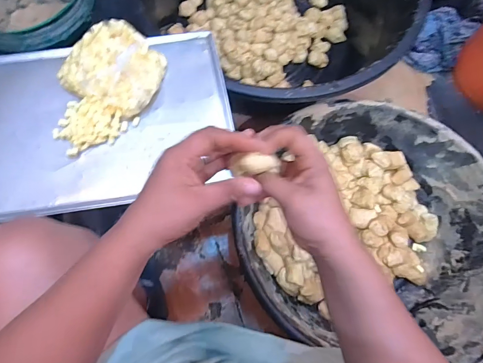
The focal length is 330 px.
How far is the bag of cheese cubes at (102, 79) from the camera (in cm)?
58.7
